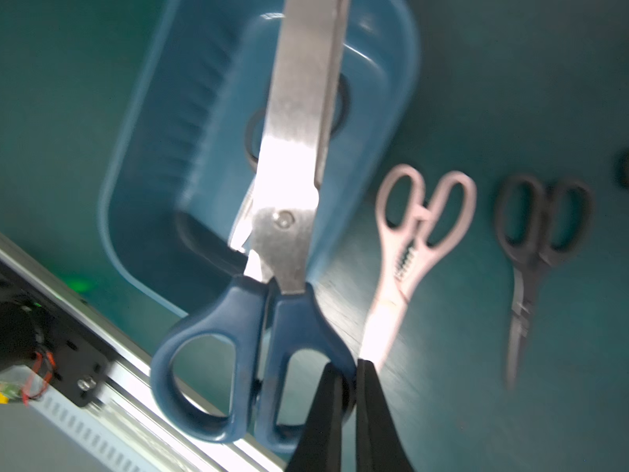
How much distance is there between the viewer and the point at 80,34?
10.58 inches

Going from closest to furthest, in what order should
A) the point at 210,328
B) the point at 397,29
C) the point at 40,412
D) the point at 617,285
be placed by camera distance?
1. the point at 210,328
2. the point at 397,29
3. the point at 617,285
4. the point at 40,412

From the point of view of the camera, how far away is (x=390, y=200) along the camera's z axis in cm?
22.5

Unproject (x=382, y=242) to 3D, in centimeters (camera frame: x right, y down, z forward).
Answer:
(6.1, 0.5, 23.0)

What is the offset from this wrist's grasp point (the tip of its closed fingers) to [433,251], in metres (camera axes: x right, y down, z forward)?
(0.096, -0.038, 0.127)

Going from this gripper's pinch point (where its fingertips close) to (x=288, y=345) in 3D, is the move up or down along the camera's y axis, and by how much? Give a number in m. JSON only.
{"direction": "up", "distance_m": 0.017}

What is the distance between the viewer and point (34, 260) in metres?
0.306

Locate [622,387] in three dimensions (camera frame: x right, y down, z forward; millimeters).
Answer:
(257, 118, 203)

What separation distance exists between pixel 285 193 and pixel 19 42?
38.7 centimetres

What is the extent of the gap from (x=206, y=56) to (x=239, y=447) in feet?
1.099

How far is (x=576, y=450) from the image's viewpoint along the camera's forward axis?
215mm

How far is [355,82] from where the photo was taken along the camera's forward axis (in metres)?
0.216

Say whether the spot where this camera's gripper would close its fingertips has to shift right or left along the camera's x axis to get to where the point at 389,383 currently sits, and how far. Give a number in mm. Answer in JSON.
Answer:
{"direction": "right", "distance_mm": 63}

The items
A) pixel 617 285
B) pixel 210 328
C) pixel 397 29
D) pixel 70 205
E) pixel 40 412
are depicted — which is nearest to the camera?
pixel 210 328

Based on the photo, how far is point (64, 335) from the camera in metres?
0.284

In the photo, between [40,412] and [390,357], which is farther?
[40,412]

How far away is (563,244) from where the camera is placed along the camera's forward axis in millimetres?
203

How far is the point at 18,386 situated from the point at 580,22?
601 mm

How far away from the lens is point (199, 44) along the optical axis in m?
0.193

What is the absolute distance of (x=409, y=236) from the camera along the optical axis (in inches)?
8.84

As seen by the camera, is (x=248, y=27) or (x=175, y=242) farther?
(x=175, y=242)

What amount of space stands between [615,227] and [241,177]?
314 millimetres

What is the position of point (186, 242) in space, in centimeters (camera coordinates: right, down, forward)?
(-11.9, 0.6, 25.7)

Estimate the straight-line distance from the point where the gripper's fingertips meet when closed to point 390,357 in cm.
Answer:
16.6

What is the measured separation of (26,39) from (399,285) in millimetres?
426

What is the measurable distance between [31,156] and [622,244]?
55.2cm
